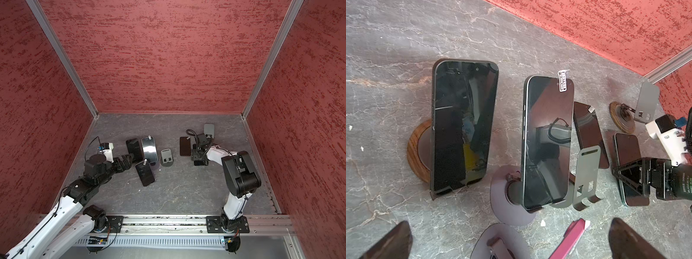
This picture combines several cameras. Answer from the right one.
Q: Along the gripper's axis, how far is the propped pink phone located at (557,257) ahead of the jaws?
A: 2.4 cm
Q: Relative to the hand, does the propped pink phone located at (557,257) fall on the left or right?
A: Right
